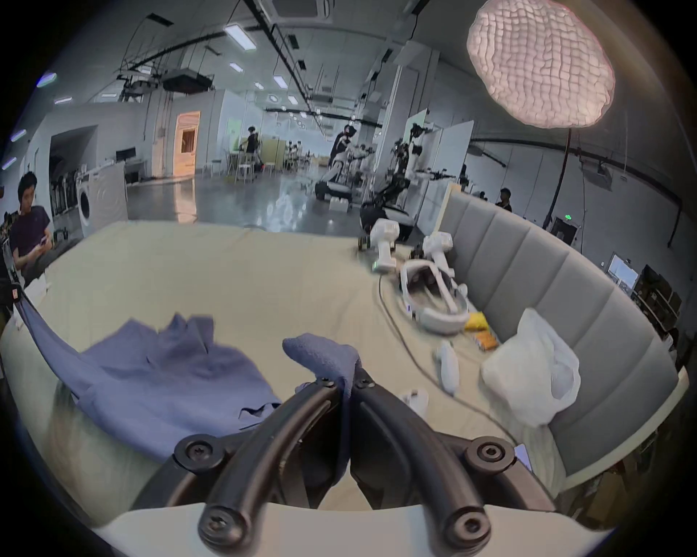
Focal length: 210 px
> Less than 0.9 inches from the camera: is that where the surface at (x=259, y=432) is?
no
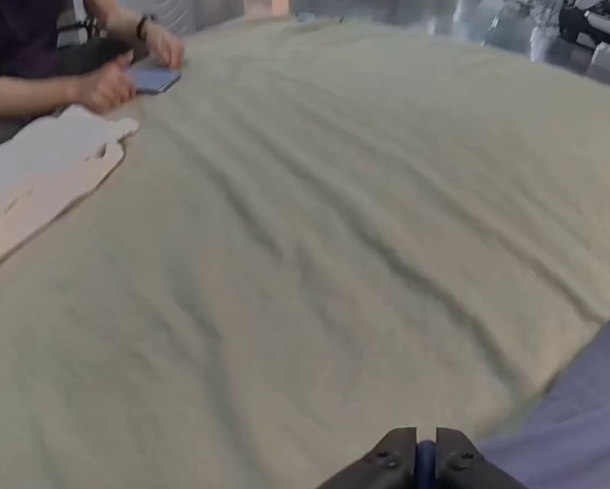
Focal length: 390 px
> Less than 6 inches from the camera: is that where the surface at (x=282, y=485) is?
no
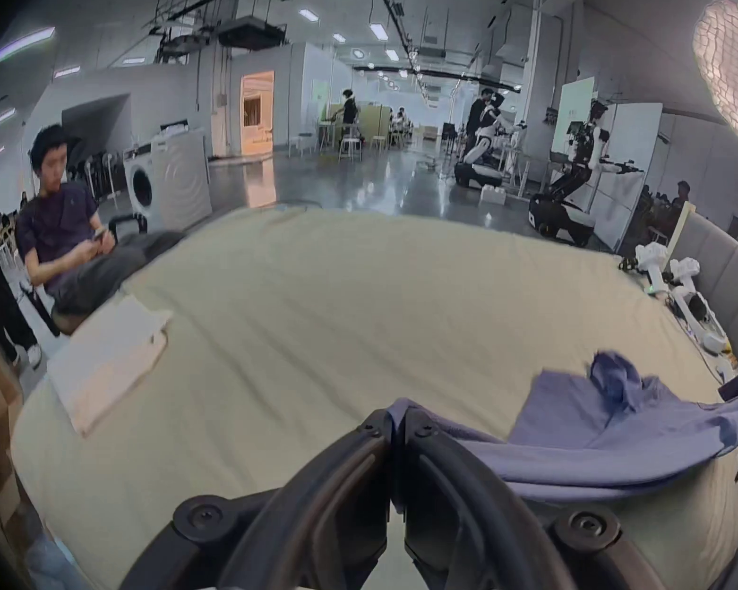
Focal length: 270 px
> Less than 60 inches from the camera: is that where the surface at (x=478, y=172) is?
no
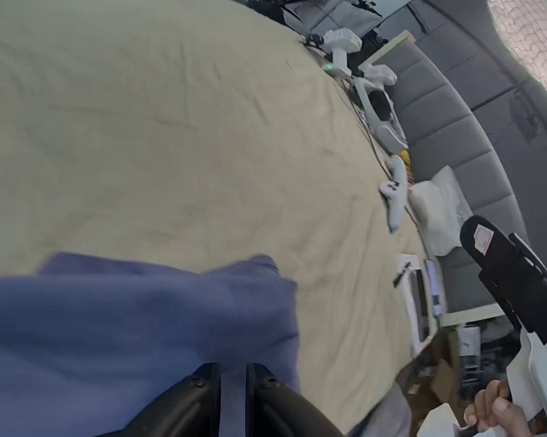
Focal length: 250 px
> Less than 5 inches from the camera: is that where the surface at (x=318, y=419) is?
yes
